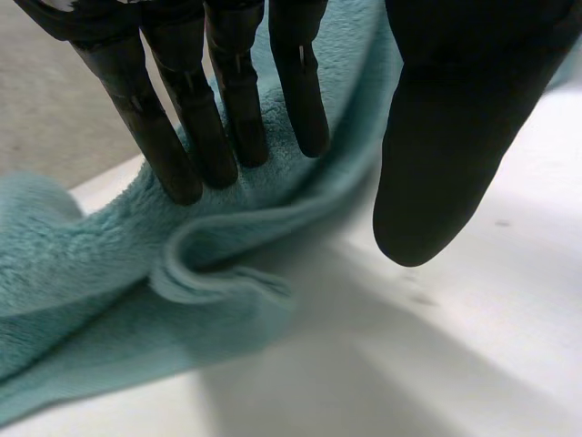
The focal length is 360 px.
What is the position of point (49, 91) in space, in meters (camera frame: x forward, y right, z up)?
(0.606, -0.415, 0.223)

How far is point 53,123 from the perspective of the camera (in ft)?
2.032

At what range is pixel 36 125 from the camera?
60.8 cm

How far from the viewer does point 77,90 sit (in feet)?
2.054

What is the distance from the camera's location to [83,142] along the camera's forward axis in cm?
65.0

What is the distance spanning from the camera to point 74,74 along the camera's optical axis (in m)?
0.617

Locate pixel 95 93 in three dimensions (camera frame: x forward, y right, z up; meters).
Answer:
(0.640, -0.354, 0.232)

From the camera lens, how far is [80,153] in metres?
0.652

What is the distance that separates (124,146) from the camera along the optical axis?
0.687 metres

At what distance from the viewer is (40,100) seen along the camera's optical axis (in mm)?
602

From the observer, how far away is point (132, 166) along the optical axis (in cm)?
65.9

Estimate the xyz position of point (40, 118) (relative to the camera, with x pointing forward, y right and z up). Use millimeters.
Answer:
(609, -433, 177)
